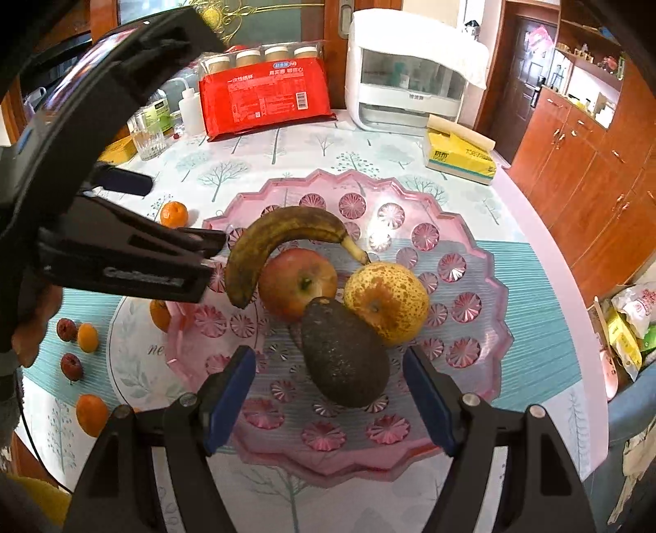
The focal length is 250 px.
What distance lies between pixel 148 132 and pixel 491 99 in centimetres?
332.1

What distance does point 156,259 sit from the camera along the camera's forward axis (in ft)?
0.274

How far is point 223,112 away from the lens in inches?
15.80

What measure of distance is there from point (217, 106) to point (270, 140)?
146mm

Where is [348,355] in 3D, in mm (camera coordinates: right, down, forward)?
(12, 45, 148)

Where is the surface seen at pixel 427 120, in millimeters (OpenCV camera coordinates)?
(220, -360, 443)

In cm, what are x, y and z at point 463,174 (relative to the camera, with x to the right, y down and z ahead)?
(24.5, -19.6, 38.0)

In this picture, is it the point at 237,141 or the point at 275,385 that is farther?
the point at 237,141

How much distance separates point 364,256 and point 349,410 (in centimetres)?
14.8

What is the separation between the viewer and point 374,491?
0.147 m

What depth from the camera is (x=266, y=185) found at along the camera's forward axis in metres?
0.238

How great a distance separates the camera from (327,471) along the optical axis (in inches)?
4.18

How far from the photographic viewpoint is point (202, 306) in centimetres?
18.1

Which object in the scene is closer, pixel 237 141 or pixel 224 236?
pixel 224 236

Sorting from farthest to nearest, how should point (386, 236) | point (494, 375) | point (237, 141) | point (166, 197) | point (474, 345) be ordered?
point (237, 141) → point (166, 197) → point (386, 236) → point (474, 345) → point (494, 375)

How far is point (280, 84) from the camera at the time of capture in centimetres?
40.1

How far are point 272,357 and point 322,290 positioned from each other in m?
0.069

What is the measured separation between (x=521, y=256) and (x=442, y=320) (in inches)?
8.47

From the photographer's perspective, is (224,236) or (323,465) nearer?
(323,465)

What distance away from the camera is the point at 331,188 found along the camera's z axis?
0.255 metres

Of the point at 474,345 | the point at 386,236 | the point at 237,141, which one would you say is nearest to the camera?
the point at 474,345

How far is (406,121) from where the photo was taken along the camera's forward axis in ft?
1.475

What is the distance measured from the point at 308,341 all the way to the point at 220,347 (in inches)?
2.76
